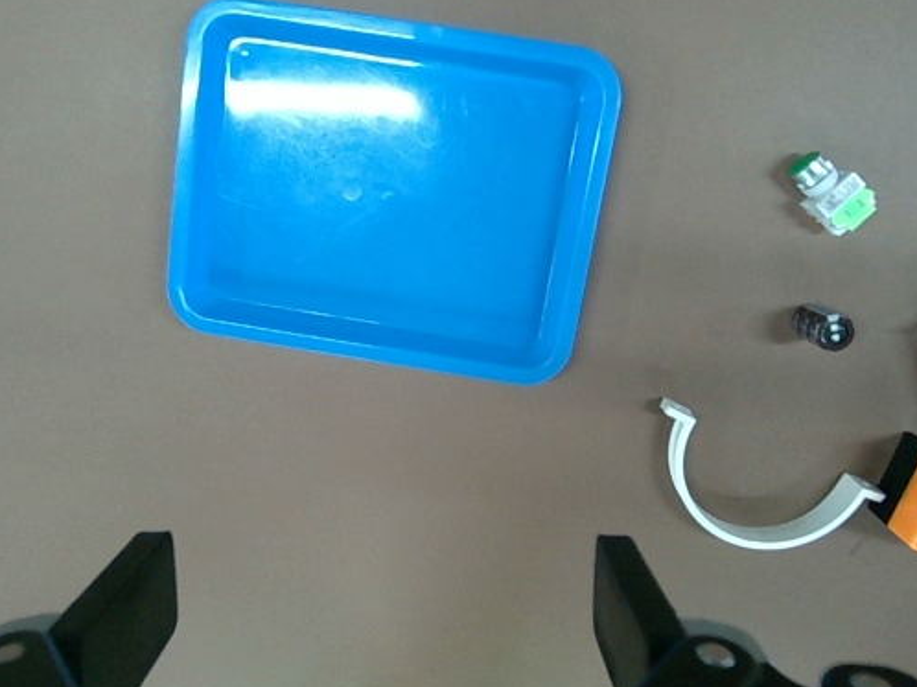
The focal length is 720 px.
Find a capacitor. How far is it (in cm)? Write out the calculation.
Pixel: (825, 326)
Edge pixels: (796, 309), (849, 341)
Size in the image = √((849 − 796)² + (341 − 309)²) = 62 px
True size ≈ 4.7 cm
Distance = focal length × true size ÷ size in the image = 720 × 4.7 ÷ 62 = 54.6 cm
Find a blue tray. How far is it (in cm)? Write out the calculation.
Pixel: (389, 183)
Edge pixels: (177, 160), (596, 222)
Size in the image = √((596 − 177)² + (222 − 160)²) = 424 px
True size ≈ 33.3 cm
Distance = focal length × true size ÷ size in the image = 720 × 33.3 ÷ 424 = 56.5 cm
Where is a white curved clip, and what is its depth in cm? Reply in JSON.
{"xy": [851, 492], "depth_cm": 59.7}
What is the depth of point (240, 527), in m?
0.653
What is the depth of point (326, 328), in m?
0.595
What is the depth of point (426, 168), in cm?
57.8
